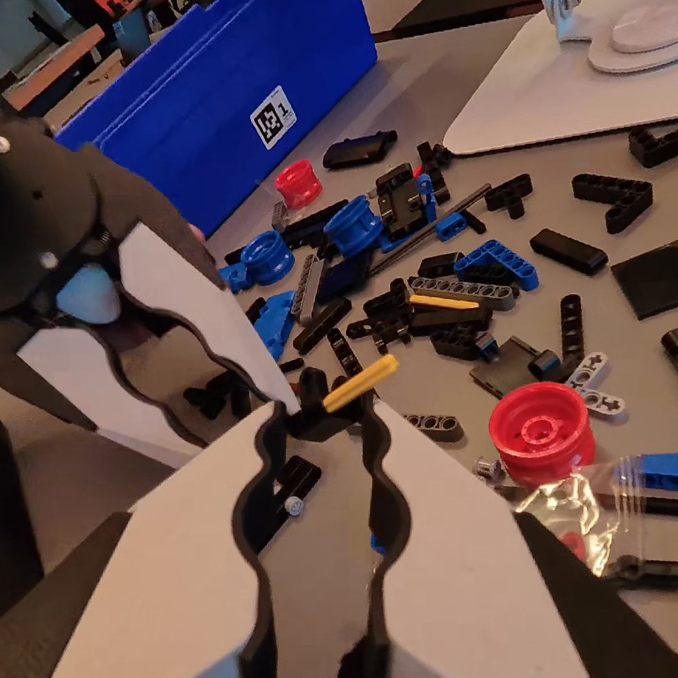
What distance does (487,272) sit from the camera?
0.268 metres

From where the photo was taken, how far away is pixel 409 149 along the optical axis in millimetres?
412

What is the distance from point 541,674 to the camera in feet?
0.197

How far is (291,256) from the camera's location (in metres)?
0.380

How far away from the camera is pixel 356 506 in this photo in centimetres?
20.9

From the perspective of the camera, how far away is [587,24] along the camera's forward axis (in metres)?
0.386
